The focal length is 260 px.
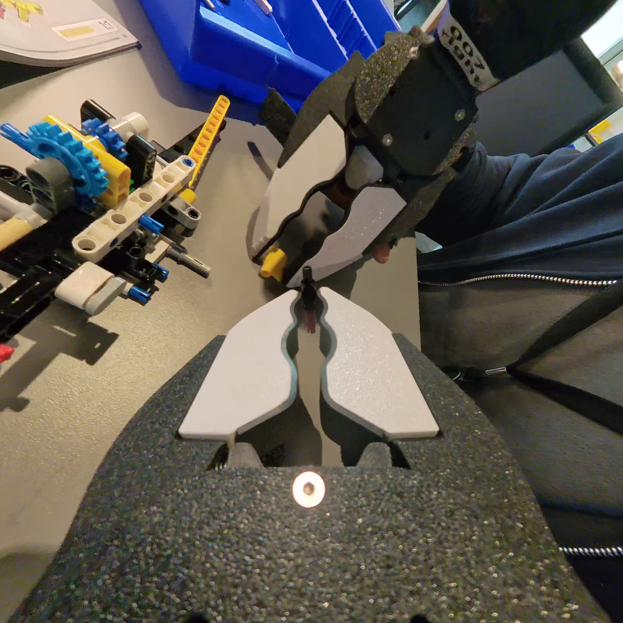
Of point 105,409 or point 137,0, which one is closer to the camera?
point 105,409

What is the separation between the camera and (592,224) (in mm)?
229

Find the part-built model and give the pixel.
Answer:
(101, 209)

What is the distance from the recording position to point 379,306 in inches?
9.63

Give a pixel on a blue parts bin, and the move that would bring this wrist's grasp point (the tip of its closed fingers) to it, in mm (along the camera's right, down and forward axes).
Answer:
[256,50], offset (-39, -180, 45)

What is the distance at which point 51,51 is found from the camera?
0.146 meters

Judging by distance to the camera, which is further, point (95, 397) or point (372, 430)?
point (95, 397)

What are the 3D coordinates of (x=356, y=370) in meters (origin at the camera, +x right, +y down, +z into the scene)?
(0.014, 0.018, 0.080)

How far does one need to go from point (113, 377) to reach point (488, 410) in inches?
10.00

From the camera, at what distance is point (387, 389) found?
0.075 meters

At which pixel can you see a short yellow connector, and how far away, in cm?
(273, 266), 17.7 cm

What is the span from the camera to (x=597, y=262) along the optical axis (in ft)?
0.693

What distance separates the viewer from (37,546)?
0.085 meters

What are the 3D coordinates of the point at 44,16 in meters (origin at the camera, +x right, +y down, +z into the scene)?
(-0.157, -0.174, 0.154)

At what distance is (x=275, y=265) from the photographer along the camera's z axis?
179 mm

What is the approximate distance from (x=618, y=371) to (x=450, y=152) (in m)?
0.176

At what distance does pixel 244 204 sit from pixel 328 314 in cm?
13.2

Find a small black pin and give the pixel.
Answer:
(307,290)

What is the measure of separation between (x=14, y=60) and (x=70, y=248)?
12.4cm

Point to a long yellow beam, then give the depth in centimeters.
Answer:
(209, 135), 16.6 centimeters

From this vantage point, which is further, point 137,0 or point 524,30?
point 137,0

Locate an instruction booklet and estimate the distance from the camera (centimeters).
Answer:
(60,30), 15.7 centimeters

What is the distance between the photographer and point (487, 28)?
3.90 inches
